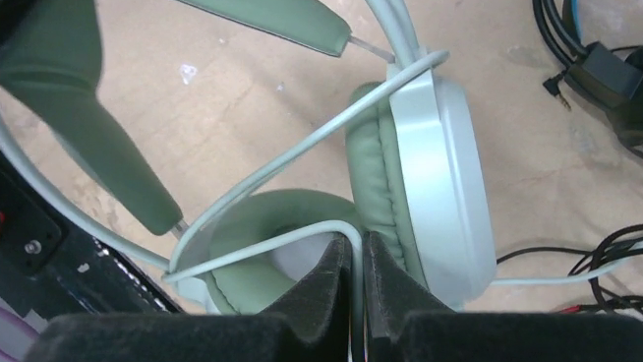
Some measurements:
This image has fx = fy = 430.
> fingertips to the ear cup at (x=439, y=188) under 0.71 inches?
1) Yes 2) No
2)
